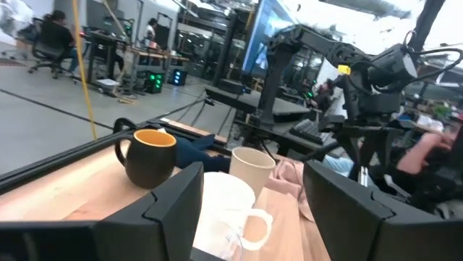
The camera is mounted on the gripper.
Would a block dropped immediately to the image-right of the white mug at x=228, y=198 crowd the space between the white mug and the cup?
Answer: no
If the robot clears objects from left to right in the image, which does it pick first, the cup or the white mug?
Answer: the cup
